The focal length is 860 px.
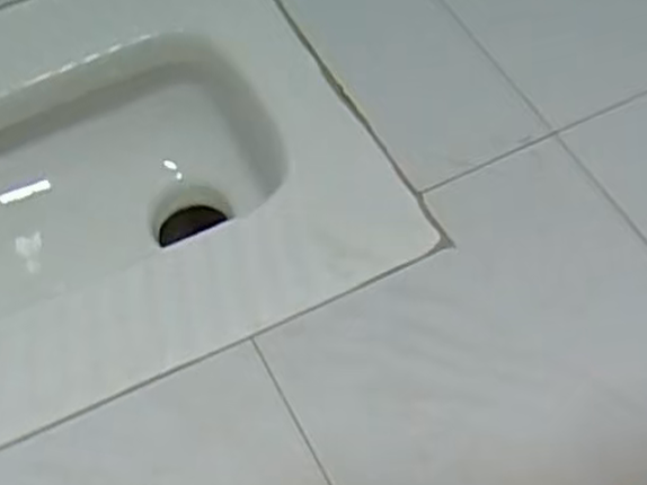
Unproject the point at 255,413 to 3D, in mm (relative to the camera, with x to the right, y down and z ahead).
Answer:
(-49, 123, 608)

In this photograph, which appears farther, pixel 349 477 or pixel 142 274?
pixel 142 274

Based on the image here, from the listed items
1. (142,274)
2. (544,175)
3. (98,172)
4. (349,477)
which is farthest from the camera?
(98,172)

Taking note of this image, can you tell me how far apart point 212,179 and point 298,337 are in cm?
31.4

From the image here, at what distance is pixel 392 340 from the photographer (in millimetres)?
649

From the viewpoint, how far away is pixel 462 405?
63.2cm

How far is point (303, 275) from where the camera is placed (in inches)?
26.65

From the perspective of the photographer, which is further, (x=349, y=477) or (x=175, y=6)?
(x=175, y=6)

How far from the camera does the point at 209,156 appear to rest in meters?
0.88

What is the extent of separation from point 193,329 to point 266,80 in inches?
10.71

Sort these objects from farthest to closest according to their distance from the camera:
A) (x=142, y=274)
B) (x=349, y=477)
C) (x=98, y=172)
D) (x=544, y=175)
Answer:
1. (x=98, y=172)
2. (x=544, y=175)
3. (x=142, y=274)
4. (x=349, y=477)

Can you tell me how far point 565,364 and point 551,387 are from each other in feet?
0.07

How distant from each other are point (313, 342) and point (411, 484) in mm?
124

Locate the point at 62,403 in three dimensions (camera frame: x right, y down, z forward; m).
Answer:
(-0.199, 0.122, 0.634)

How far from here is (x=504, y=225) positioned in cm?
71.0

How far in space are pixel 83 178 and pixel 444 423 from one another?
455 millimetres

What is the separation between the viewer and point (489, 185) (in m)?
0.72

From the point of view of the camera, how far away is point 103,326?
652 mm

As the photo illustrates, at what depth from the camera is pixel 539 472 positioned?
0.61m

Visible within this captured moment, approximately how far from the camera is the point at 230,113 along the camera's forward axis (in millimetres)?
832

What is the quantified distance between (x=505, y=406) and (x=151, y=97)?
43.2cm

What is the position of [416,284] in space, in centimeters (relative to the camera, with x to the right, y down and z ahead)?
(7.1, 3.3, 67.7)

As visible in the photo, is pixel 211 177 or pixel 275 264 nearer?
pixel 275 264
